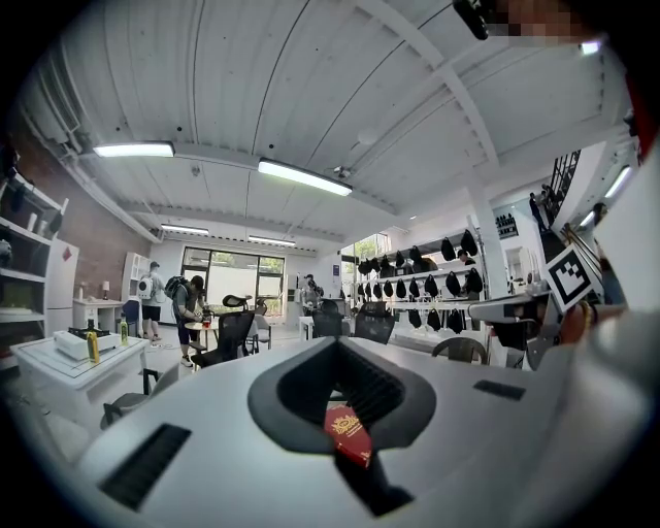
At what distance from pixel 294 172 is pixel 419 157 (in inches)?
63.19

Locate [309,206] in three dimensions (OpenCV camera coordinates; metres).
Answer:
(-0.457, -1.073, 2.919)

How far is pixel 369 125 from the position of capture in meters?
1.310

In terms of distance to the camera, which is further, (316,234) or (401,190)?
(316,234)

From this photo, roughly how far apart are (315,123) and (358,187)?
1.241 m

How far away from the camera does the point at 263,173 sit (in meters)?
1.978

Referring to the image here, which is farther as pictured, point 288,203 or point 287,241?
point 287,241

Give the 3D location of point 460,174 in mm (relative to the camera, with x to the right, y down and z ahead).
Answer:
(1927, -1320, 1781)

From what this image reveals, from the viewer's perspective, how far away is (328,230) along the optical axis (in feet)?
13.359

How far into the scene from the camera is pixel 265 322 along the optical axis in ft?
8.623

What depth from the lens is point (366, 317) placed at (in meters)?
1.693

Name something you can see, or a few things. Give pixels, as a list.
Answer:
- red book [348,435]

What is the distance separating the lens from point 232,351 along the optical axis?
1271 mm

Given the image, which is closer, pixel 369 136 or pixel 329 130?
pixel 369 136

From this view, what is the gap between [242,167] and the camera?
155.6cm

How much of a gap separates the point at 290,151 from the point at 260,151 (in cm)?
37.9

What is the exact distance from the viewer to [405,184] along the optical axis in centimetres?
221.6

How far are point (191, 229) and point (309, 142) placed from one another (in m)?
3.203
